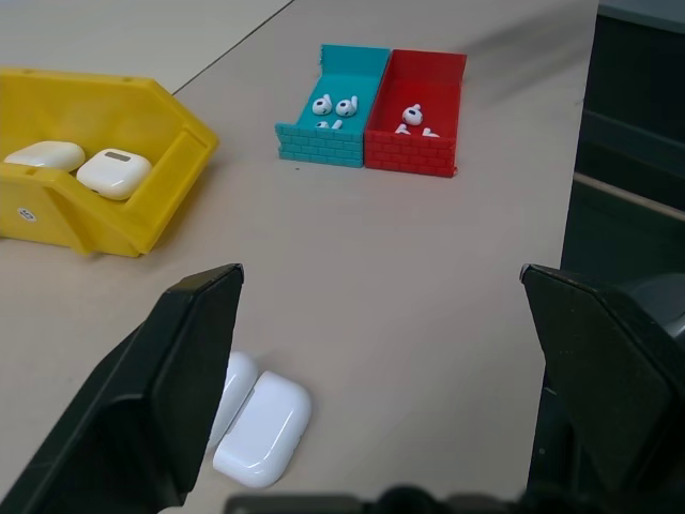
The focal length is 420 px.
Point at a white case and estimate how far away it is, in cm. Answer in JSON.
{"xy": [258, 447], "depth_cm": 19.2}
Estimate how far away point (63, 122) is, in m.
0.331
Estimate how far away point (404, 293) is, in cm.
26.0
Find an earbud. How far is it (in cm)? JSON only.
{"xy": [322, 106], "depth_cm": 37.4}
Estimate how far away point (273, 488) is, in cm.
19.4
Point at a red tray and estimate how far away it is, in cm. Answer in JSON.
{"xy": [420, 77], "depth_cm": 41.0}
